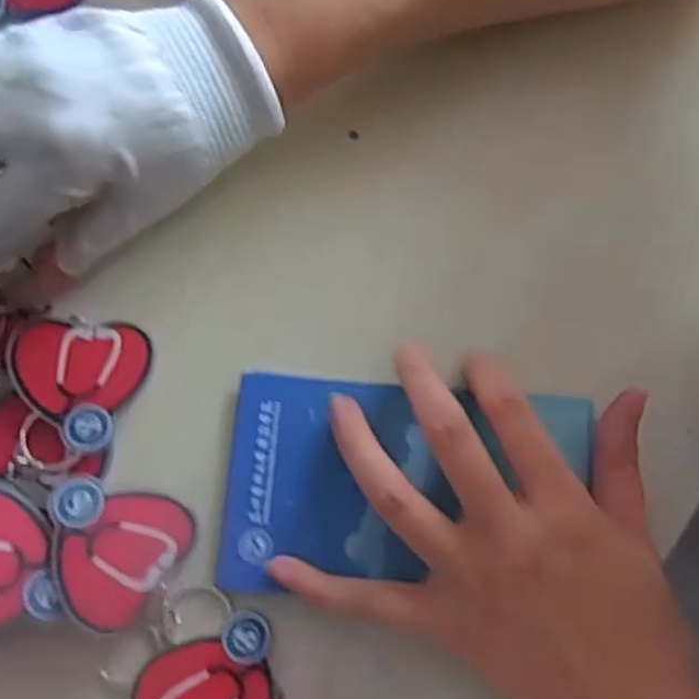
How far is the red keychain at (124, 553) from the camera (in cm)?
27.7
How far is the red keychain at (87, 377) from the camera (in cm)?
29.8
